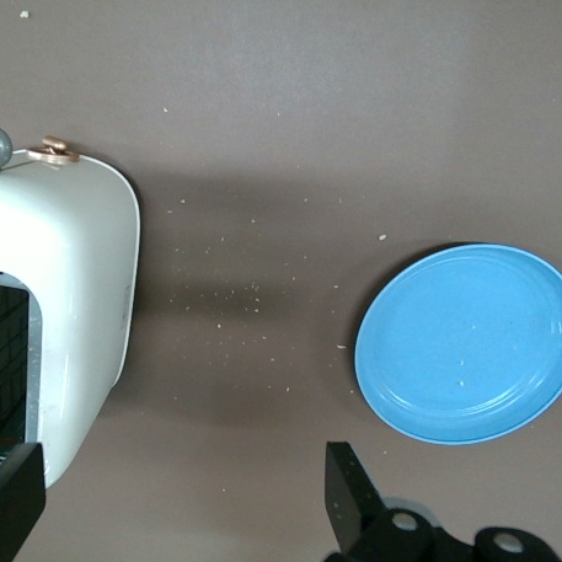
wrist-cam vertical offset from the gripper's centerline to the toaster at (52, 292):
Up 41 mm.
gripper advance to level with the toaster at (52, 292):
116 mm.
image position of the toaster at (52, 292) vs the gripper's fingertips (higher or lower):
Higher.
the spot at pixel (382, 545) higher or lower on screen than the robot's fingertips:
Lower.
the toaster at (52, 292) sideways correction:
Left 85 mm.
